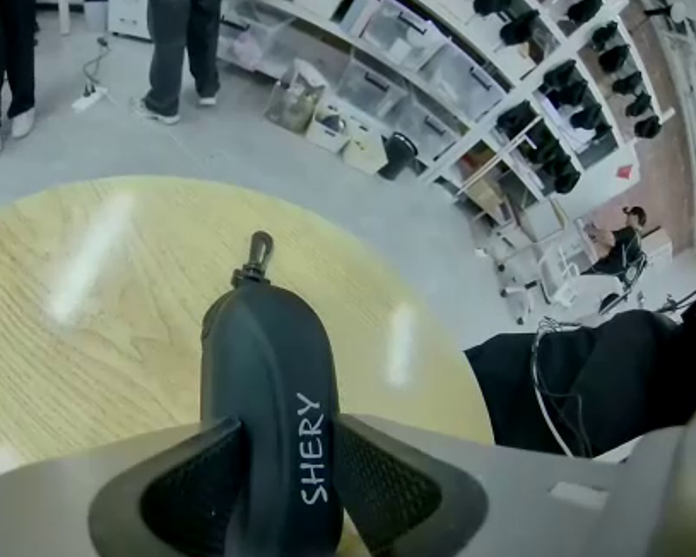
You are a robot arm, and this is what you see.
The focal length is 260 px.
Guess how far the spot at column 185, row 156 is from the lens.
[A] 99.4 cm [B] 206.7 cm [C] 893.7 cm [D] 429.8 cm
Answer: A
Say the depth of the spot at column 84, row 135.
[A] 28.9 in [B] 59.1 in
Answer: A
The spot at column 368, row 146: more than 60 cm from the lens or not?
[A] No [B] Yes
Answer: B
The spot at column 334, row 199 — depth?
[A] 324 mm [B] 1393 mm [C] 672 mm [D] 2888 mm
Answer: B
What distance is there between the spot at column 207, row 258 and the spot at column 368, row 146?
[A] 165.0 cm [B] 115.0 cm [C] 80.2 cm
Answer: A
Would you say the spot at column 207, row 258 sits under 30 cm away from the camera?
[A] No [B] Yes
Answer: B
